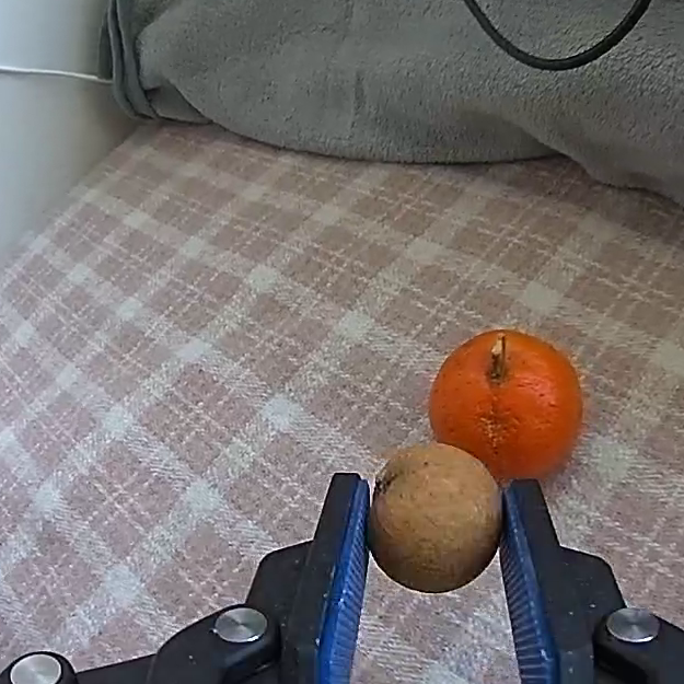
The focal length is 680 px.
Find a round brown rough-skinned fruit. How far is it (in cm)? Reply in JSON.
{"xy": [433, 534], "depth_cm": 10.8}
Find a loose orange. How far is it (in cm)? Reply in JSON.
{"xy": [507, 405], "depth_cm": 16.5}
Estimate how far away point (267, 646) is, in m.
0.08
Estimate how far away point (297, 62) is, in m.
0.29
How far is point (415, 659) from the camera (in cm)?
15.9
